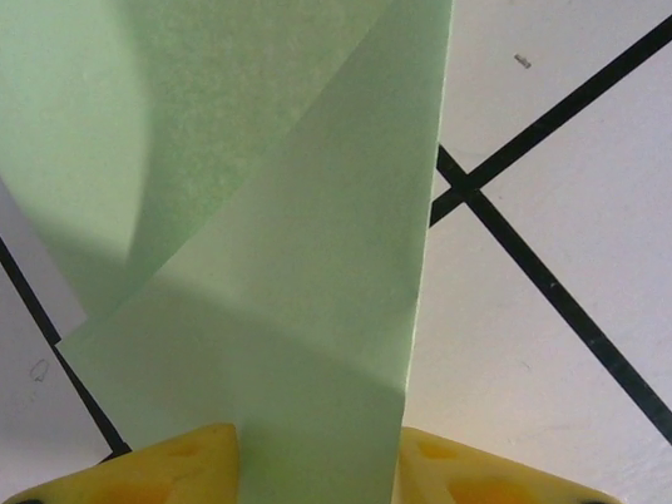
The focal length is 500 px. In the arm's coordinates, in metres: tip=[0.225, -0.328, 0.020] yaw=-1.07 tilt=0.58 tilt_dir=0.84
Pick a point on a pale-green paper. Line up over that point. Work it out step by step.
Pale-green paper: pixel (273, 324)
Spot straight below the gripper: (318, 437)
Gap right in the picture ≈ -0.010 m
Gap up in the picture ≈ 0.024 m
Picture right, in the arm's axes = (cos(yaw), sin(yaw)) = (cos(-1.07), sin(-1.07)) = (0.480, -0.877)
Picture up, in the arm's axes = (-sin(yaw), cos(yaw)) = (0.877, 0.480)
Move = gap right × picture right + gap up × picture up = -0.010 × (0.480, -0.877) + 0.024 × (0.877, 0.480) = (0.016, 0.020) m
Target = tip + move = (0.225, -0.328) + (0.016, 0.020) = (0.241, -0.308) m
Length of the move = √(0.016² + 0.020²) = 0.026 m
Lined up already (within 0.02 m)? 0.026 ≥ 0.02, so no
